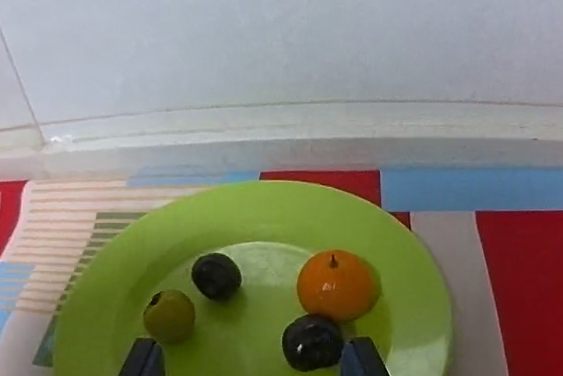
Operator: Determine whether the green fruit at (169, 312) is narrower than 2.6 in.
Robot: Yes.
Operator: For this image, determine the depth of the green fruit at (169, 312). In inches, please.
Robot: 9.9
